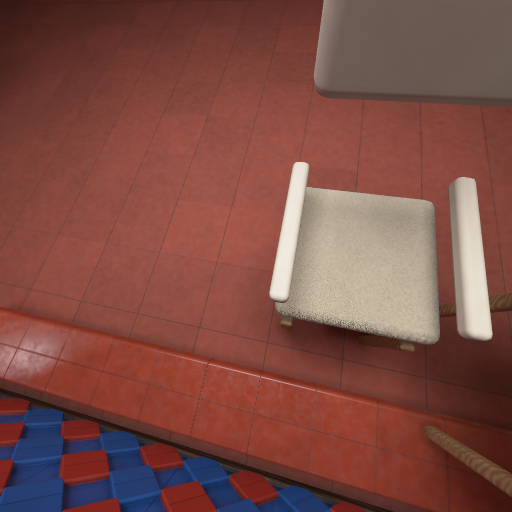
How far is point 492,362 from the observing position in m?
1.161

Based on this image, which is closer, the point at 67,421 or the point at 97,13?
the point at 67,421

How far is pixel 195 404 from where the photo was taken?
111.7 centimetres

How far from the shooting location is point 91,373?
1214mm

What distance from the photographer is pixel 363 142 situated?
168.3cm

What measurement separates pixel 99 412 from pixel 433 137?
2.814 m

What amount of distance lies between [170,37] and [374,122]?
2.287 m

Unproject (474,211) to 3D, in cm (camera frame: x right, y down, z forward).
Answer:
(65.0, -13.2, 66.8)

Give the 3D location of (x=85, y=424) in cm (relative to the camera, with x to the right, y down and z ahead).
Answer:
(-85.1, 84.1, 112.2)

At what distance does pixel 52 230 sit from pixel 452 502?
9.003 ft

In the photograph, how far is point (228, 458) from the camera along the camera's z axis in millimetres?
1140

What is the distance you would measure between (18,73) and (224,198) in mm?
2884

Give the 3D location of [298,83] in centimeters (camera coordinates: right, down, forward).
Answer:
(36.9, -149.7, 195.0)

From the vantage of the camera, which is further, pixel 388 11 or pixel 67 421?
pixel 67 421

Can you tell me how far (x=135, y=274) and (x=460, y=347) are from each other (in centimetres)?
196.4

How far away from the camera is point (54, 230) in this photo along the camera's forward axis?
1701mm

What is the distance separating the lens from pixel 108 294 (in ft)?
4.890

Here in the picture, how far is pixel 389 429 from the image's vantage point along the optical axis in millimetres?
1009

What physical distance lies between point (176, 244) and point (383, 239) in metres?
1.258

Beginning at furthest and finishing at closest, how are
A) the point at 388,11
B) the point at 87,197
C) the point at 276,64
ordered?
the point at 276,64 → the point at 87,197 → the point at 388,11

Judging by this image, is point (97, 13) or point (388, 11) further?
point (97, 13)

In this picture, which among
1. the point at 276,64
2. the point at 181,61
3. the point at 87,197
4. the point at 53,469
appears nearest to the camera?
the point at 53,469

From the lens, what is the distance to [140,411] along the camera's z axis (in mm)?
1131
